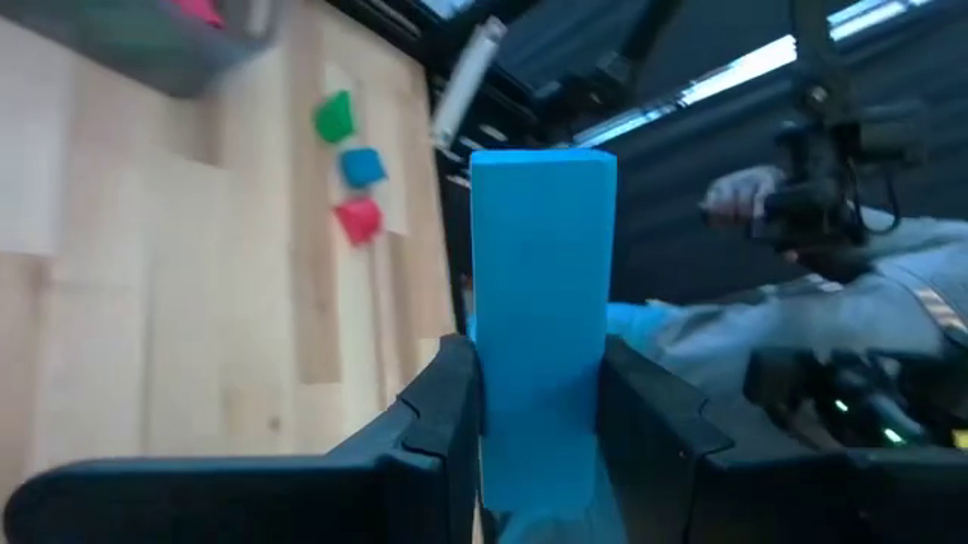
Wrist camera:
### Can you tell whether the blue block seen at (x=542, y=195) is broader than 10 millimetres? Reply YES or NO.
YES

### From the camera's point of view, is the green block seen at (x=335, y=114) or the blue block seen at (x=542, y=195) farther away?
The green block is further away.

